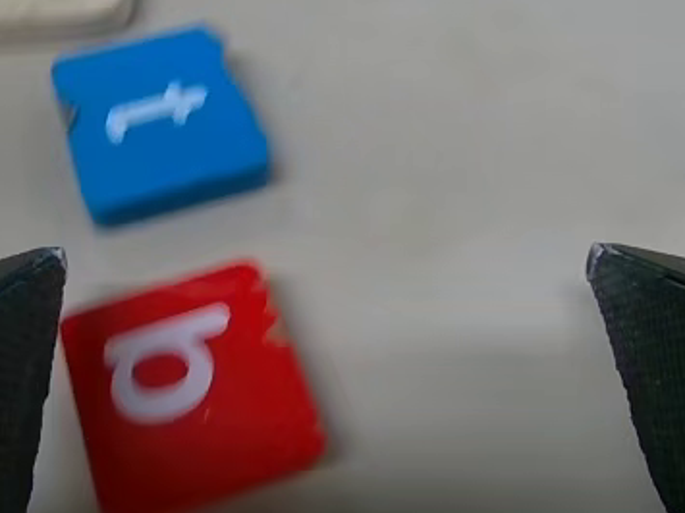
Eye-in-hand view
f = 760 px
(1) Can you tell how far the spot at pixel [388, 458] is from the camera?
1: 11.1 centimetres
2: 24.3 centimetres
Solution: 1
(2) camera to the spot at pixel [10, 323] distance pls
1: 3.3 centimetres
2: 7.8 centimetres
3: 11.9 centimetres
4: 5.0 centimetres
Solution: 2
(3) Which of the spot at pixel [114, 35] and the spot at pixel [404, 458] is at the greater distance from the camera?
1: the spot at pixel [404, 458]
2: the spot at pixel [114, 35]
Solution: 2
